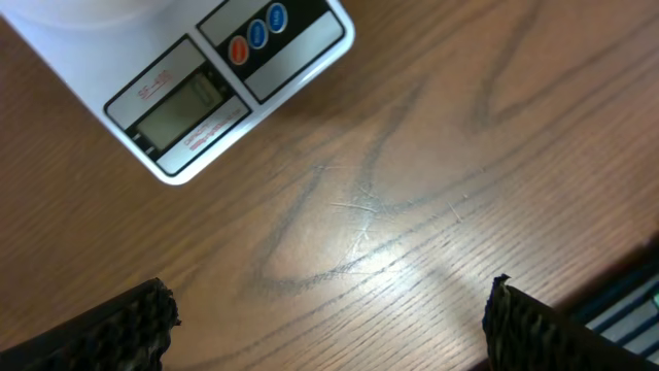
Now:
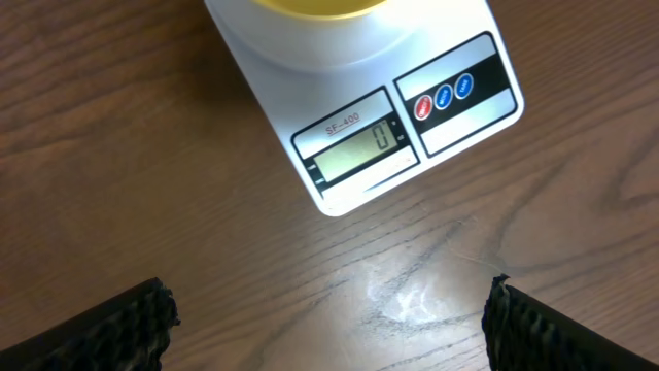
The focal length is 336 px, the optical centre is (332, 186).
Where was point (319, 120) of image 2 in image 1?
[128, 84]
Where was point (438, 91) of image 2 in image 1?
[249, 29]
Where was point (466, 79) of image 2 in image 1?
[278, 10]
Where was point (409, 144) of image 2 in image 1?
[234, 94]
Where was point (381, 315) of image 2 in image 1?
[262, 277]
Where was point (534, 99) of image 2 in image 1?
[375, 18]
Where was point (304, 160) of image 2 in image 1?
[126, 130]
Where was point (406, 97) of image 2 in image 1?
[216, 42]
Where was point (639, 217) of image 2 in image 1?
[515, 130]
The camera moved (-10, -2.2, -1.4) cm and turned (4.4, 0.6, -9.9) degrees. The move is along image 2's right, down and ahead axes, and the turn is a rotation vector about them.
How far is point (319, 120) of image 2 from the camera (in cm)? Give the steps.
Same point in image 1: (128, 84)
Lens distortion: small
Corrected for the turn = (128, 84) rotated by (-4.4, -0.6, 9.9) degrees = (146, 78)
Parallax in x = 146 - 319 = -173 px
Pixels from centre = 146 - 332 = -186 px
Depth = (focal length * move right - pixels from centre * move ahead) / parallax = (336 * (-10) - (-186) * (-1.4)) / (-173) = (-3360 - 260.4) / (-173) = -3620.4 / (-173) = 20.9 cm
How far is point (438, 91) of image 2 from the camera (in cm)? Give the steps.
Same point in image 1: (249, 29)
Lens distortion: small
Corrected for the turn = (249, 29) rotated by (-4.4, -0.6, 9.9) degrees = (273, 47)
Parallax in x = 273 - 438 = -165 px
Pixels from centre = 273 - 332 = -59 px
Depth = (focal length * move right - pixels from centre * move ahead) / parallax = (336 * (-10) - (-59) * (-1.4)) / (-165) = (-3360 - 82.6) / (-165) = -3442.6 / (-165) = 20.9 cm
